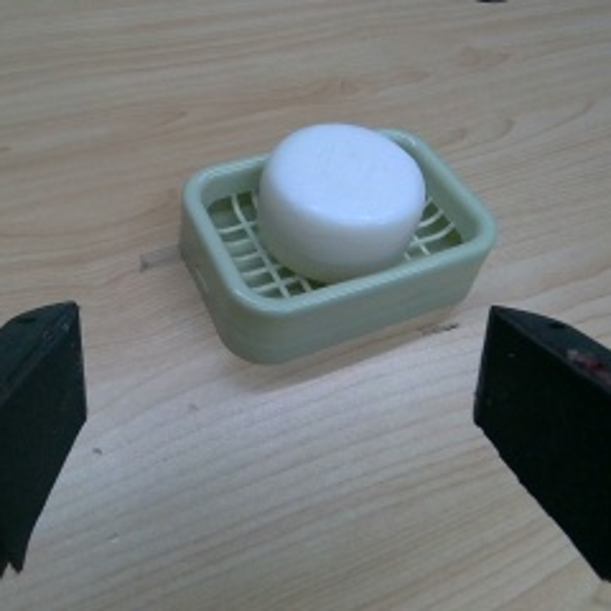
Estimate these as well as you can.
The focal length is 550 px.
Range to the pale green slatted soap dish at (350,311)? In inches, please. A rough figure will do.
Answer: 8 in
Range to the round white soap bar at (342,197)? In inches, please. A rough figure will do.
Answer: 8 in
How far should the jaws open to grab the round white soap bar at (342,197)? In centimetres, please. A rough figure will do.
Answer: 6 cm
